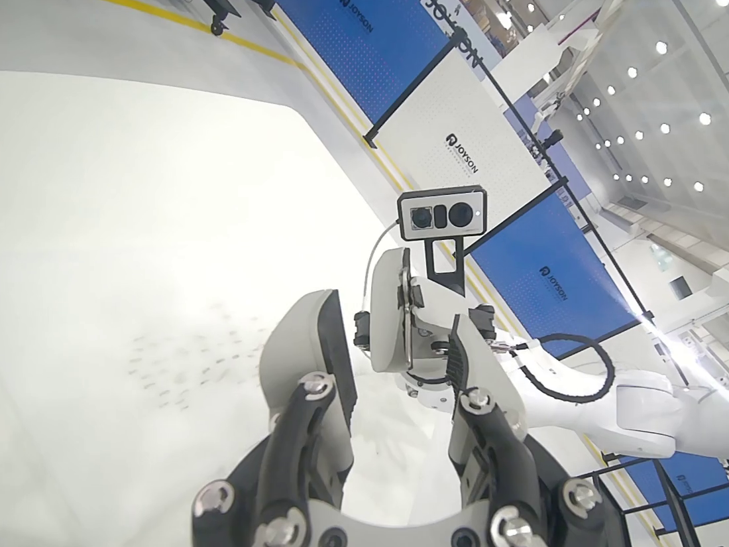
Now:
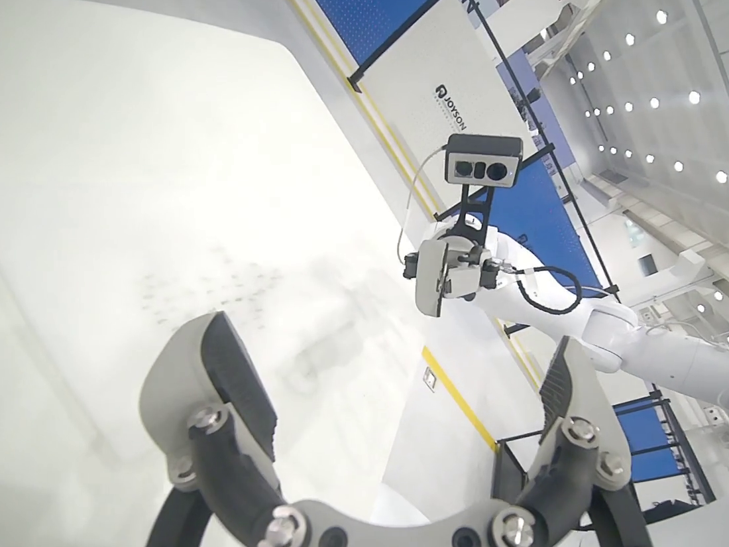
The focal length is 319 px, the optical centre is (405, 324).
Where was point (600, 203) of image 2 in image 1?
[621, 229]
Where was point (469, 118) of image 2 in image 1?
[480, 161]
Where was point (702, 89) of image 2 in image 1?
[712, 110]
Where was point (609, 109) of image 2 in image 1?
[619, 139]
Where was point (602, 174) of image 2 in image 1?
[621, 202]
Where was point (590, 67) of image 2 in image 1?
[596, 102]
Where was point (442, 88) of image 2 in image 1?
[452, 137]
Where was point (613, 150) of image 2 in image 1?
[628, 178]
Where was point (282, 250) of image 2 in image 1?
[286, 301]
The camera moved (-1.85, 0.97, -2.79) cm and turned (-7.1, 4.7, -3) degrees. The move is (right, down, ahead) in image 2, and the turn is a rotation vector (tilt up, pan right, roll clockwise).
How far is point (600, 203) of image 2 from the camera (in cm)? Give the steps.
In image 1: (621, 229)
Lens distortion: small
With the camera's turn undone = (621, 229) rotated by (7.1, -4.7, 3) degrees = (598, 201)
Disparity in x = 598 - 600 = -2 px, too small to triangulate
Estimated depth: about 562.5 cm
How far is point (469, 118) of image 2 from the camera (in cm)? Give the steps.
In image 1: (480, 161)
Lens distortion: small
With the camera's turn undone = (480, 161) rotated by (7.1, -4.7, 3) degrees = (467, 115)
Disparity in y = 115 - 118 = -3 px, too small to triangulate
Estimated depth: about 272.7 cm
